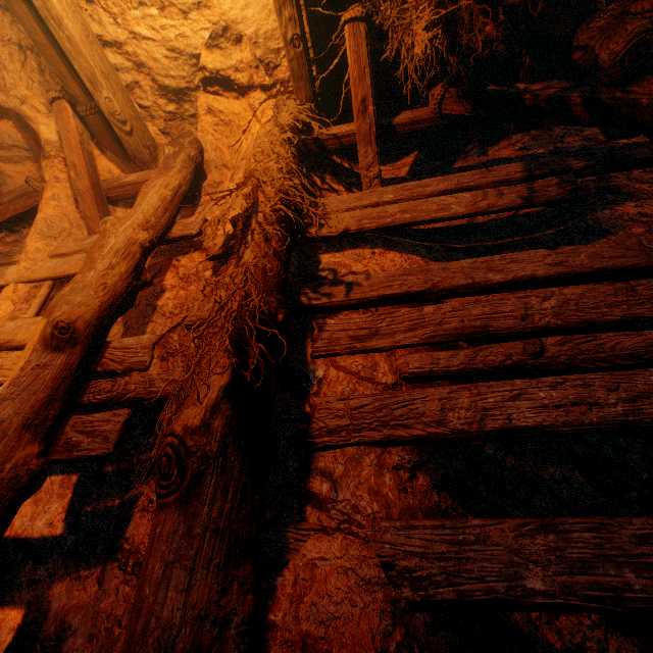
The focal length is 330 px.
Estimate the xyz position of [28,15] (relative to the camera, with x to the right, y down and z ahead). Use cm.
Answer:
(-230, -240, 252)

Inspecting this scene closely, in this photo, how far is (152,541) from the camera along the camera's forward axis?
997mm

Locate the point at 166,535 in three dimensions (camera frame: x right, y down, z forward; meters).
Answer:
(-0.48, 0.63, 0.99)

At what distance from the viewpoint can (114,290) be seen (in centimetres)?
208

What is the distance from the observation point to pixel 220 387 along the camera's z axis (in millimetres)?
1253

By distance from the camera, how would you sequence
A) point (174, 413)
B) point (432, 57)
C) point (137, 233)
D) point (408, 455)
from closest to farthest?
point (408, 455), point (174, 413), point (137, 233), point (432, 57)

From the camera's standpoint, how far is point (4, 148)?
10.9 feet

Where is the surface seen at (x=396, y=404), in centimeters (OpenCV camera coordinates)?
(32, 35, 147)

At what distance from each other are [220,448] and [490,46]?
3794 mm

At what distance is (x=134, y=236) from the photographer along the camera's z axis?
2336mm

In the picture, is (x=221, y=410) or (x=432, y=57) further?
(x=432, y=57)

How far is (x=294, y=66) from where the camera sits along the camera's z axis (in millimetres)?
2617

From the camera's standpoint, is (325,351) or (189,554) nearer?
(189,554)

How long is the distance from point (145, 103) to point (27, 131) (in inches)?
49.0

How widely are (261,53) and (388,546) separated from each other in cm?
379

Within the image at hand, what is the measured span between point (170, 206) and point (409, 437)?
2.61 meters

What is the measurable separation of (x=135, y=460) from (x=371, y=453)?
1.50m

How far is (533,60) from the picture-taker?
2.62 m

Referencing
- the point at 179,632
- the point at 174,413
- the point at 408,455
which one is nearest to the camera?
the point at 179,632

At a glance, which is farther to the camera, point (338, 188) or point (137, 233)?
point (338, 188)

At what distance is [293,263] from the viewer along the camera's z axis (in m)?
2.43

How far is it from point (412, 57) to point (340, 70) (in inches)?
26.9

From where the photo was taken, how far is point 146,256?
242cm
